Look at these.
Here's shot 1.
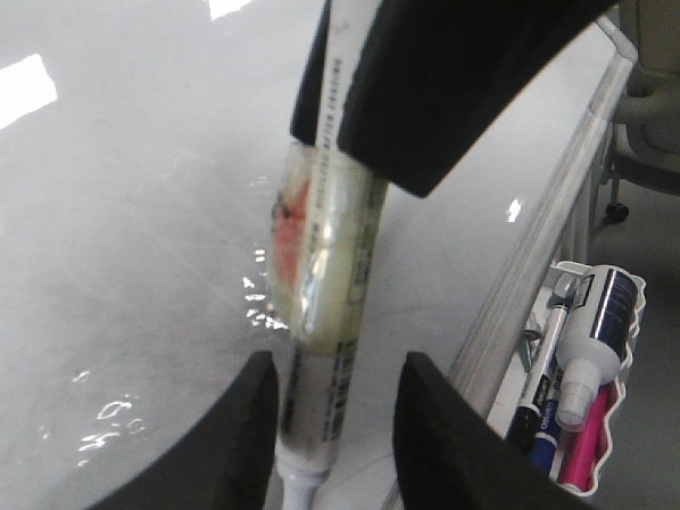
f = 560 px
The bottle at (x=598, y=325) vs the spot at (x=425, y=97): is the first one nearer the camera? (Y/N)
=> N
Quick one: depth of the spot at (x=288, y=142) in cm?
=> 22.9 centimetres
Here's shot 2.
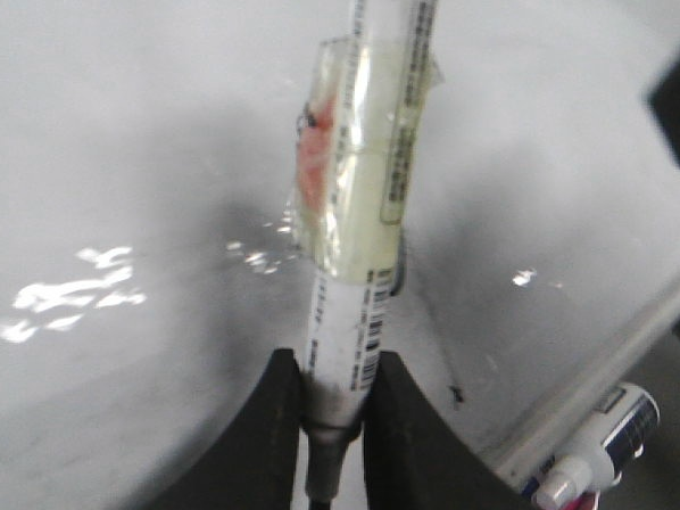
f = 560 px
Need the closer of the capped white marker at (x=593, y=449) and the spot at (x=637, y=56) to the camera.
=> the spot at (x=637, y=56)
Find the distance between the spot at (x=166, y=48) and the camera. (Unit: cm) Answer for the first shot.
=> 21.3 centimetres
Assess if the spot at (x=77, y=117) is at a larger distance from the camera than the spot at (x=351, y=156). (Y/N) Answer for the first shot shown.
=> Y
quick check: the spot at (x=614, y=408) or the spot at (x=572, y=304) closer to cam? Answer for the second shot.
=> the spot at (x=572, y=304)
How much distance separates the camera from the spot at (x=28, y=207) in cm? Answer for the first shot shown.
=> 16.2 centimetres
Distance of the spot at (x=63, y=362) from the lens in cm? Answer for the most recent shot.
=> 12.0 centimetres
